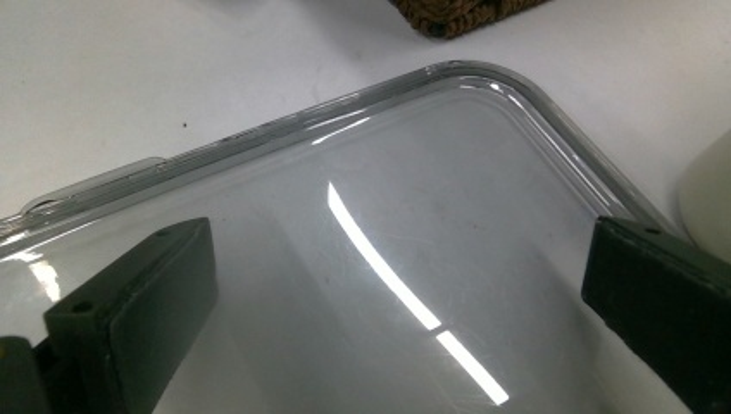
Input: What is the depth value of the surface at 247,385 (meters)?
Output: 0.092 m, roughly.
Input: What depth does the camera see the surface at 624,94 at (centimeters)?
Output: Close to 13.6 cm.
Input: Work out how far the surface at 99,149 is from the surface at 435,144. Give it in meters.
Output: About 0.114 m.
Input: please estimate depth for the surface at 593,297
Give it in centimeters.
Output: About 8.1 cm.
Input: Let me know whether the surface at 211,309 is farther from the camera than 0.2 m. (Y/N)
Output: N
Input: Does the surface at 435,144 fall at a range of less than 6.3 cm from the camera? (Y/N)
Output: N
